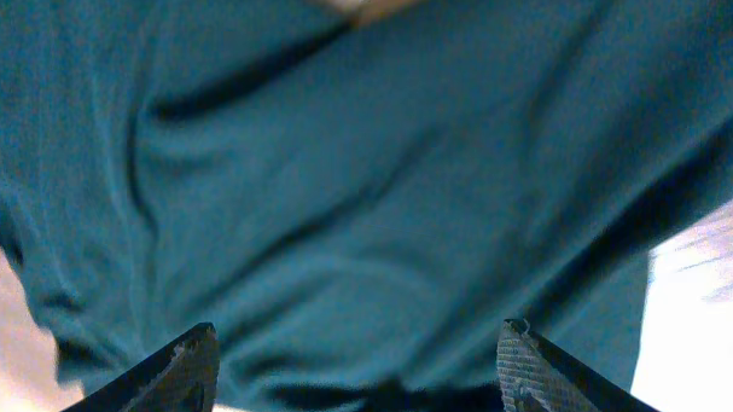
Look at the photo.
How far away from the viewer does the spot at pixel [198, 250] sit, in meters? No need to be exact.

0.30 meters

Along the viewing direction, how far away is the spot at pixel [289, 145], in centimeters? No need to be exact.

24 centimeters

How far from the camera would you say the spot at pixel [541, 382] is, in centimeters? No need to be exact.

7 centimeters

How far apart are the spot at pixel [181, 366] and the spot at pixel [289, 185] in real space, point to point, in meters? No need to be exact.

0.18 meters

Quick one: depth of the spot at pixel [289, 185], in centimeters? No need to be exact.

25 centimeters

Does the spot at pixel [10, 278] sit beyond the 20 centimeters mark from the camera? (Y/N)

Y

